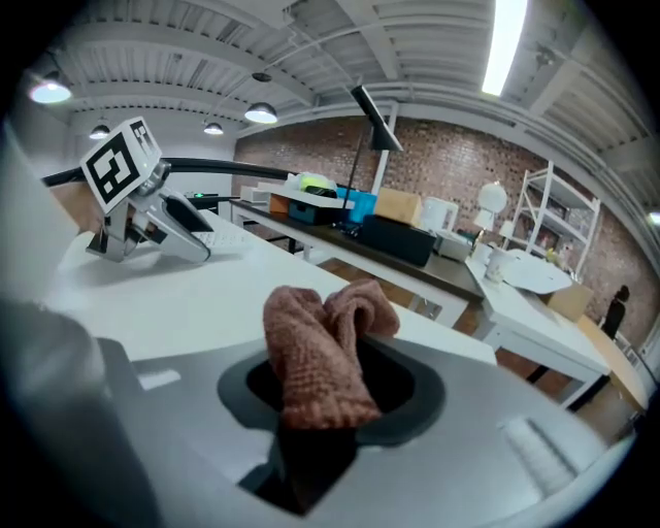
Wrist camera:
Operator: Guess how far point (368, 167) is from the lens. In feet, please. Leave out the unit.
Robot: 7.9
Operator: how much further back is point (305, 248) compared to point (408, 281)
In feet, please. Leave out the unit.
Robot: 3.9
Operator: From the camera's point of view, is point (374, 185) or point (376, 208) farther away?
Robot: point (374, 185)
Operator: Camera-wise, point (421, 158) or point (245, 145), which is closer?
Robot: point (421, 158)
